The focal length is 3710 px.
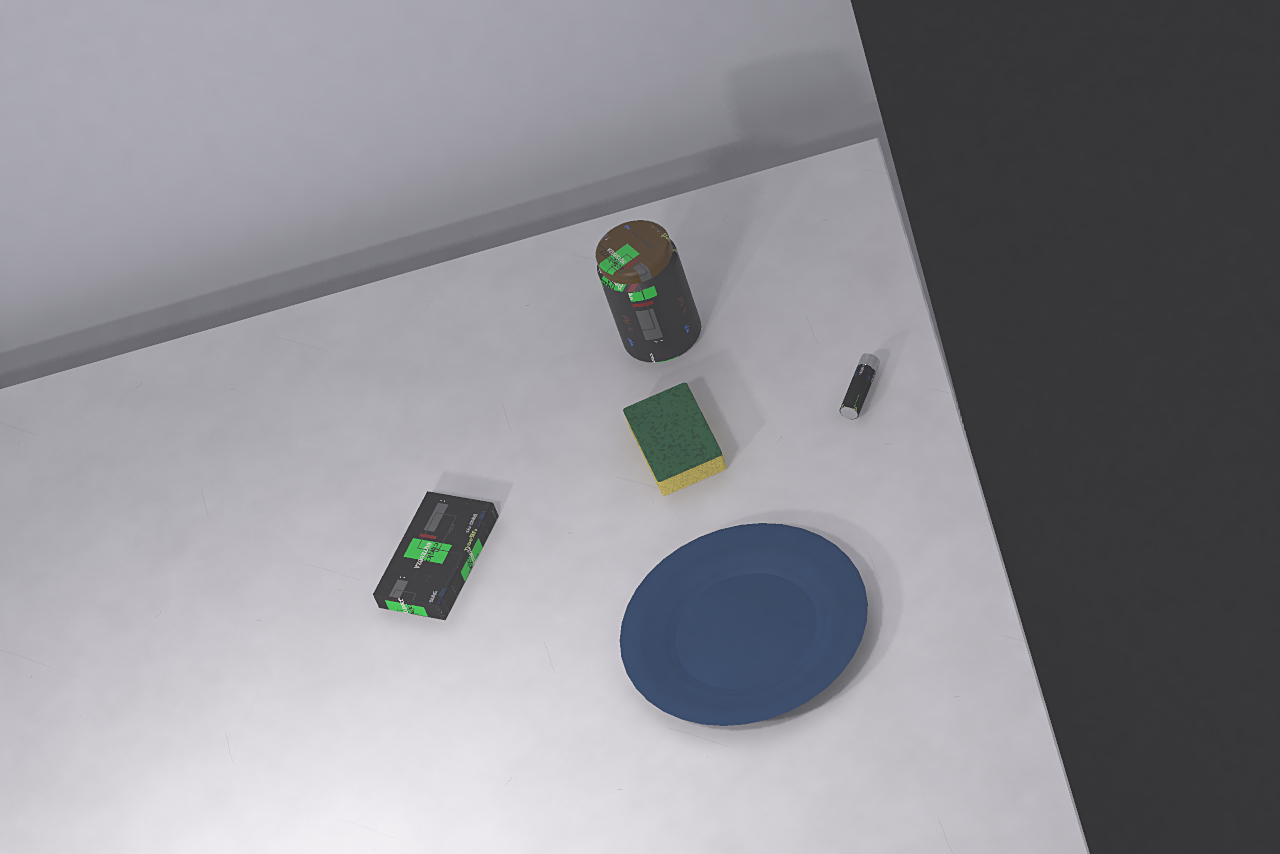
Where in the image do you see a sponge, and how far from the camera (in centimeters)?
[674,439], 337.9 centimeters

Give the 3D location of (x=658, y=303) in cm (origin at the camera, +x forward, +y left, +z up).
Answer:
(341.9, -1.7, 11.4)

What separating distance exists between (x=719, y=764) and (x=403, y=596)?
0.359m

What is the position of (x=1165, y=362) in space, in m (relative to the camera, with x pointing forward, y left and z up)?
(4.316, -0.611, 0.075)

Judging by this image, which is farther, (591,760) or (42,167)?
(42,167)

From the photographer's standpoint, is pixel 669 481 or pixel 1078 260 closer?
pixel 669 481

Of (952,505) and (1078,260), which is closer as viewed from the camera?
(952,505)

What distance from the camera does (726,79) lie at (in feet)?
11.928

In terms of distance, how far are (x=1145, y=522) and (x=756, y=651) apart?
1.056 meters

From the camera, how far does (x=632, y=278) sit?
133.62 inches

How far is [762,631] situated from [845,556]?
9.9cm

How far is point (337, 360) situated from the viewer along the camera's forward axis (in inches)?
141.19

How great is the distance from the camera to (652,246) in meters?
3.407

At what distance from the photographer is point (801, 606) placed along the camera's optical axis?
3.246 m

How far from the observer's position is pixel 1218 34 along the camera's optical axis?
15.244 ft

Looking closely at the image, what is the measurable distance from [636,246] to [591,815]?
55.8cm

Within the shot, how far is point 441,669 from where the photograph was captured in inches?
130.02

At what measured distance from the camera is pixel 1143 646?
405.8 centimetres

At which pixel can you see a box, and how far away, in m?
[436,555], 3.363 m
